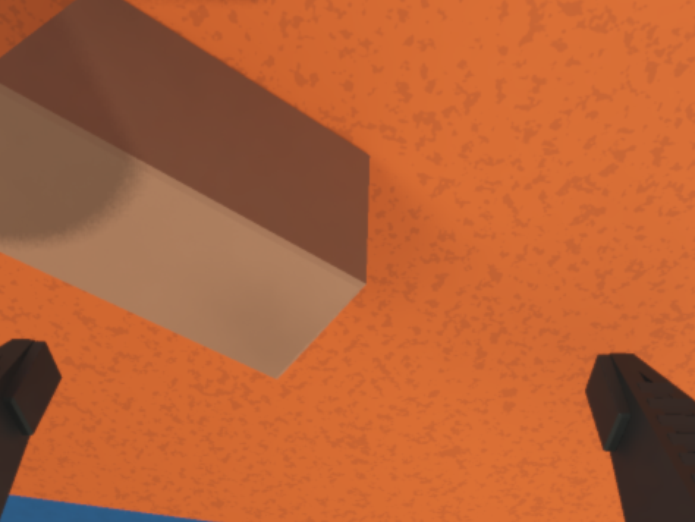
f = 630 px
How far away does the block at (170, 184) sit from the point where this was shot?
~6.2 inches
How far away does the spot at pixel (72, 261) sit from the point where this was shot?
~6.9 inches
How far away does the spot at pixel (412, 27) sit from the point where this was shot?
~8.2 inches
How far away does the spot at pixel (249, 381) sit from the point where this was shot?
~12.6 inches
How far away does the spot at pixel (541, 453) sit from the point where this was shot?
~13.7 inches
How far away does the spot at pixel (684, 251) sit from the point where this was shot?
~10.2 inches
